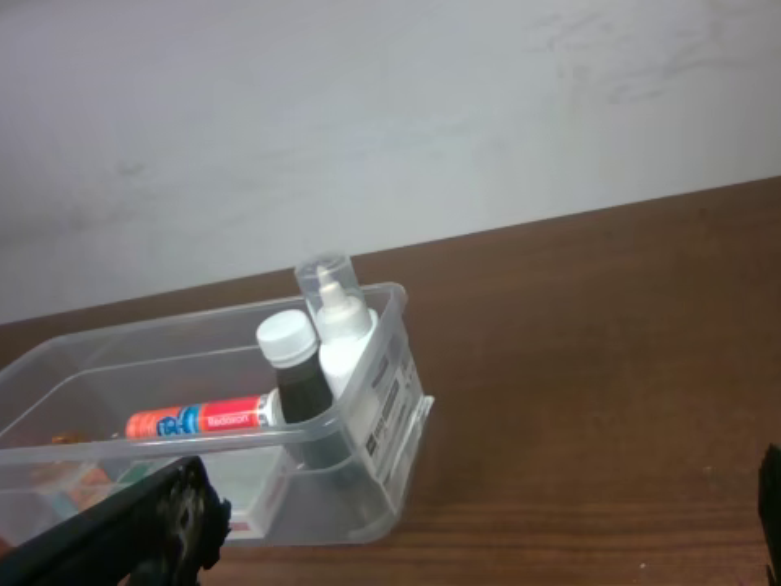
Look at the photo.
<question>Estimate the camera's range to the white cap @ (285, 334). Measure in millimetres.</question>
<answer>~284 millimetres</answer>
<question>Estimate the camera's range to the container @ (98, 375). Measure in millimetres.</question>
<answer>~427 millimetres</answer>
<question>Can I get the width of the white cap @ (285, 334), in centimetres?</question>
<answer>~2.9 centimetres</answer>
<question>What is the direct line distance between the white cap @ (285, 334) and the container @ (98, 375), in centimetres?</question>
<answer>~25.2 centimetres</answer>
